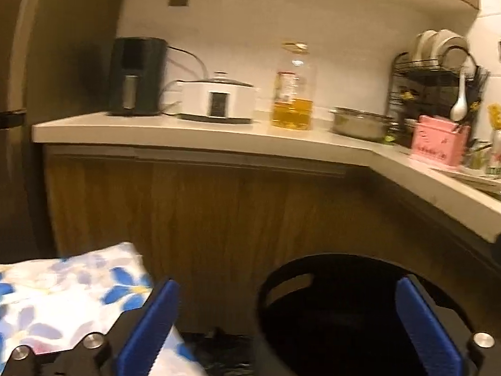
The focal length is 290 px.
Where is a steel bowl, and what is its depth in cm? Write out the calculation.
Location: (350, 123)
Edge pixels: (333, 119), (388, 130)
Apparent span = √((388 - 333)² + (130 - 119)²) = 56 px
Actual span ≈ 23.3 cm
Depth = focal length × actual span / apparent span = 290 × 23.3 / 56 = 120.7 cm
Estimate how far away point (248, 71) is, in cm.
116.4
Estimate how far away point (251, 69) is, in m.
1.165
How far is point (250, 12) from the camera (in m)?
1.078
